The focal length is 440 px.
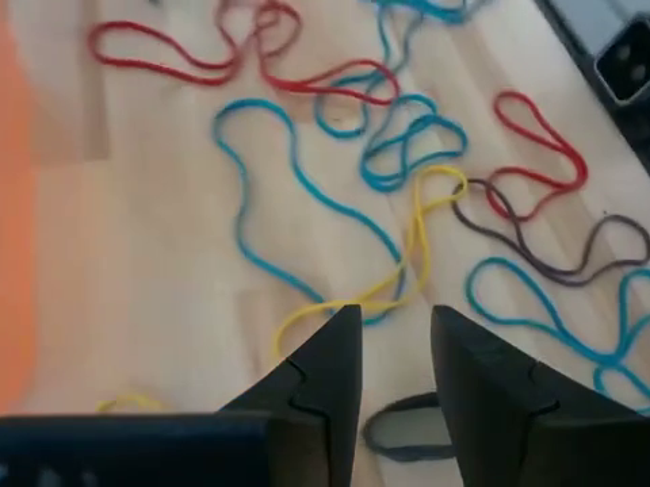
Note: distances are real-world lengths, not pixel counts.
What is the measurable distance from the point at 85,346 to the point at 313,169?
0.429 feet

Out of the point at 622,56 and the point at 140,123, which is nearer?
the point at 140,123

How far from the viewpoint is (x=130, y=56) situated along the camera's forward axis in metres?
0.249

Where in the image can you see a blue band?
(287,203)

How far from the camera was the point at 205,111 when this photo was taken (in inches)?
9.44

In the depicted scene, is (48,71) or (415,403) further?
(48,71)

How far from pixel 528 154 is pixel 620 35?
0.359 feet

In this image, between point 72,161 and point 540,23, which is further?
point 540,23

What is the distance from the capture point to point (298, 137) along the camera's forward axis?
241mm

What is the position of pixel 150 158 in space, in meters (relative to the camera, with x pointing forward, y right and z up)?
(0.221, -0.085, 0.041)

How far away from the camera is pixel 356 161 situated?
0.788ft

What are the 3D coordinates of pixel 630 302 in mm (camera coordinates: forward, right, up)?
(225, 167, -32)

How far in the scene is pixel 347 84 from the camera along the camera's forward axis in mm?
266

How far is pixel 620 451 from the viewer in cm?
4.0

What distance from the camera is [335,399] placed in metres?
0.063

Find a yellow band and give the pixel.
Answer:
[392,280]

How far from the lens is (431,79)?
0.921 ft

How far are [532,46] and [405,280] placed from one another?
227 mm

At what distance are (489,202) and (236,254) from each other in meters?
0.141
